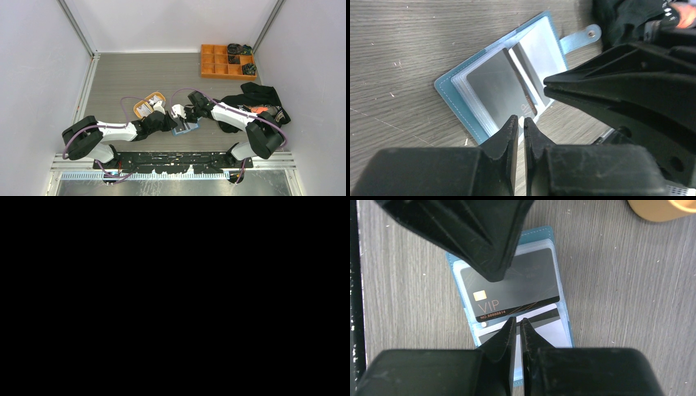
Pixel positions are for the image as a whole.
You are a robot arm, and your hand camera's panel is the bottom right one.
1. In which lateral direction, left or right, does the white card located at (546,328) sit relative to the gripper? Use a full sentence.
In the photo, the white card located at (546,328) is found to the right of the gripper.
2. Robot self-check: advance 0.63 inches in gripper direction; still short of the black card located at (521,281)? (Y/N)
Y
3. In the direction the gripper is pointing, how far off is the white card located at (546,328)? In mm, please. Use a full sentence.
The fingertips would draw even with the white card located at (546,328) after a forward move of 11 millimeters.
